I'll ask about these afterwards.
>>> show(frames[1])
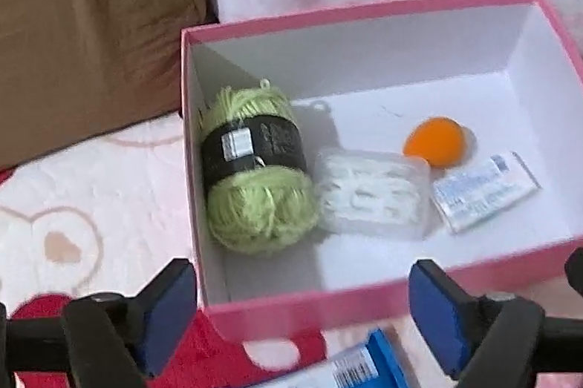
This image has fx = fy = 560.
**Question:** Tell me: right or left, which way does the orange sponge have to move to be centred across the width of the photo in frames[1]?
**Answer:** left

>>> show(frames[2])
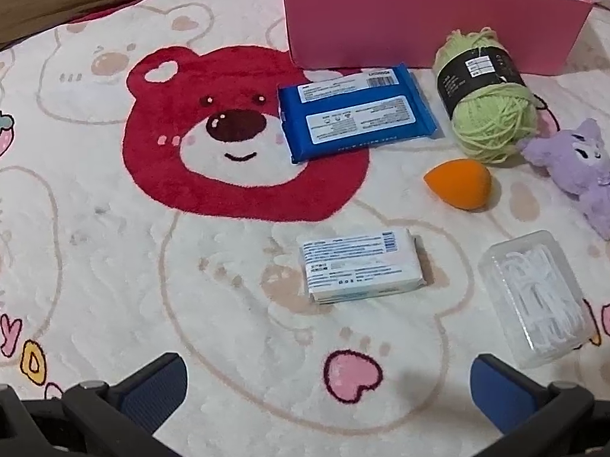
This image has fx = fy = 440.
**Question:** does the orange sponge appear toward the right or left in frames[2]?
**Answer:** right

